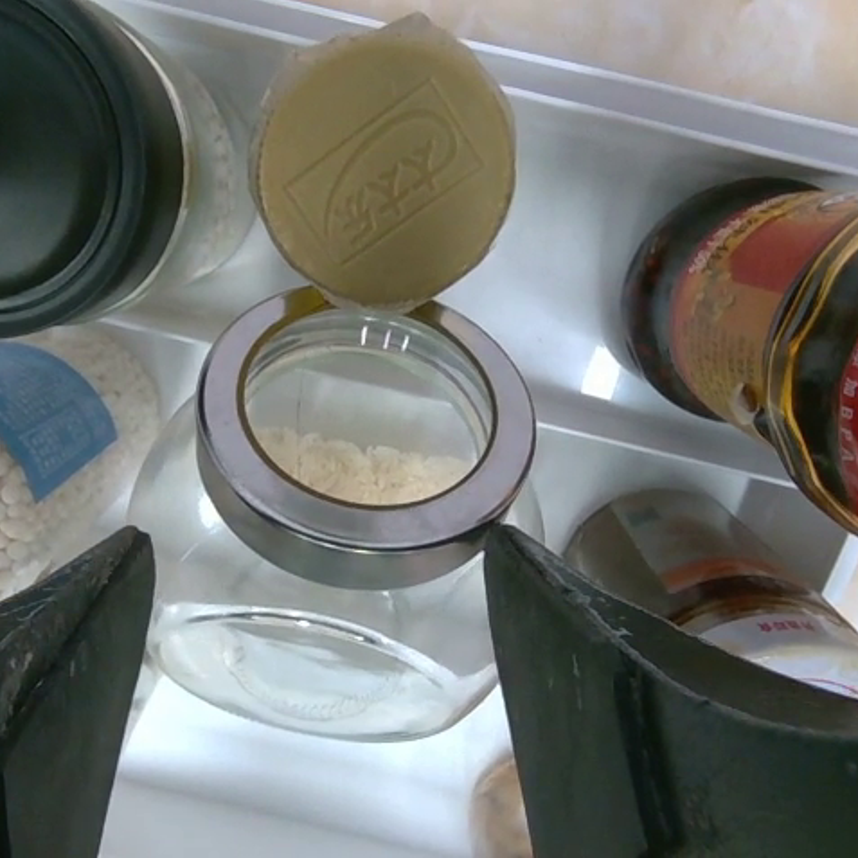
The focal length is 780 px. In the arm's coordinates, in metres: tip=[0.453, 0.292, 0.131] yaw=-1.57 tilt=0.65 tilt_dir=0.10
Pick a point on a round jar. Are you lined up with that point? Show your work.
Round jar: pixel (335, 470)
Going straight down, the gripper lands at: (317, 538)
Error right in the picture ≈ 0.003 m
Error up in the picture ≈ 0.013 m
Picture right, in the arm's axes = (cos(yaw), sin(yaw)) = (cos(-1.57), sin(-1.57)) = (0.001, -1.000)
Picture up, in the arm's axes = (-sin(yaw), cos(yaw)) = (1.000, 0.001)
Move = error right × picture right + error up × picture up = 0.003 × (0.001, -1.000) + 0.013 × (1.000, 0.001) = (0.013, -0.003) m
Target = tip + move = (0.453, 0.292) + (0.013, -0.003) = (0.466, 0.289) m
Length of the move = √(0.013² + (-0.003)²) = 0.013 m
Lined up (within 0.02 m)? 0.013 < 0.02, so yes
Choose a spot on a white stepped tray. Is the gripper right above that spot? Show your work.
White stepped tray: pixel (245, 790)
Going straight down, the gripper lands at: (317, 538)
Error right in the picture ≈ -0.039 m
Error up in the picture ≈ -0.145 m
Picture right, in the arm's axes = (cos(yaw), sin(yaw)) = (cos(-1.57), sin(-1.57)) = (0.001, -1.000)
Picture up, in the arm's axes = (-sin(yaw), cos(yaw)) = (1.000, 0.001)
Move = error right × picture right + error up × picture up = -0.039 × (0.001, -1.000) + (-0.145) × (1.000, 0.001) = (-0.145, 0.039) m
Target = tip + move = (0.453, 0.292) + (-0.145, 0.039) = (0.308, 0.331) m
Length of the move = √((-0.145)² + 0.039²) = 0.150 m
Lined up (within 0.02 m)? 0.150 ≥ 0.02, so no
